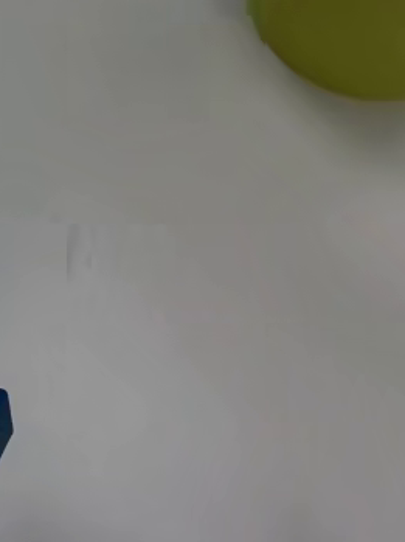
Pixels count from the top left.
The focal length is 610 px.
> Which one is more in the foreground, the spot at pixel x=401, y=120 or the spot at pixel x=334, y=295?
The spot at pixel x=334, y=295.
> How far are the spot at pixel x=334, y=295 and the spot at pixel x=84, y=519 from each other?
16.1 centimeters.
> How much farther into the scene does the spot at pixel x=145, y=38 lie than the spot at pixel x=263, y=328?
6.7 centimeters.
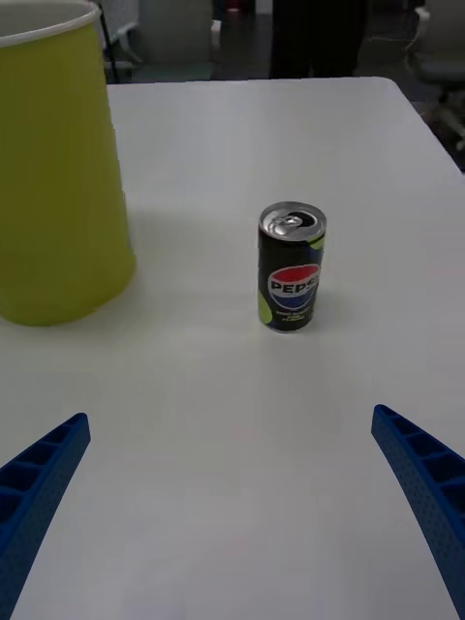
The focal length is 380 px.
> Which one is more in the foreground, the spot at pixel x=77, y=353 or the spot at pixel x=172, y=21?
The spot at pixel x=77, y=353.
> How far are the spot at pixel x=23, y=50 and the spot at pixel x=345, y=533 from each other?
33.8 centimeters.
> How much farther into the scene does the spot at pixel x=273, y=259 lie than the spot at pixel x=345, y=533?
6.3 centimeters.
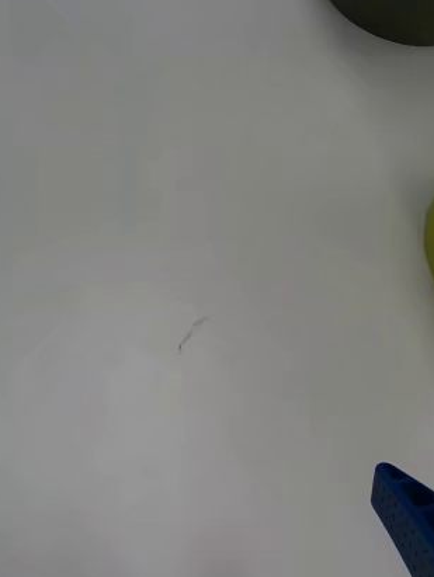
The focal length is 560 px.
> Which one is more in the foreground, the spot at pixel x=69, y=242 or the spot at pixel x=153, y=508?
The spot at pixel x=153, y=508.
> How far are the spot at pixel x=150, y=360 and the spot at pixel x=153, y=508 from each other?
8.7 centimeters.
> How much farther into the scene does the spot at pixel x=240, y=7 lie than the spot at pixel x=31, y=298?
16.0 centimeters.
